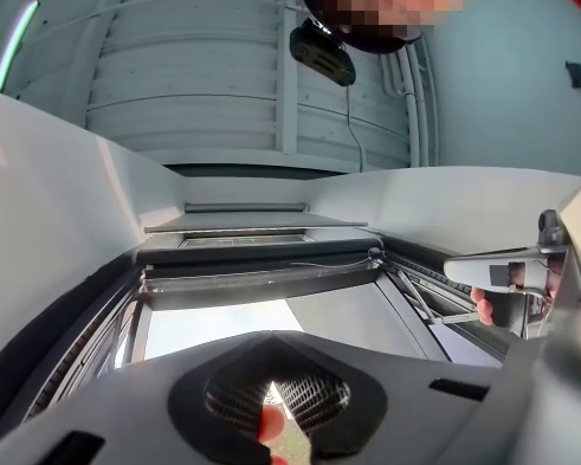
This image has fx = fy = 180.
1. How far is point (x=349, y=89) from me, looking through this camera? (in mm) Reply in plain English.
Point (x=349, y=89) has a depth from the camera of 1509 mm.
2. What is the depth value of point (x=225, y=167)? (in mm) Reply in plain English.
From the lens, point (x=225, y=167) is about 1140 mm away.
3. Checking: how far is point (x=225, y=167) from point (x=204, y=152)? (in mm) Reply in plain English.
Going straight from point (x=225, y=167) to point (x=204, y=152) covers 174 mm.
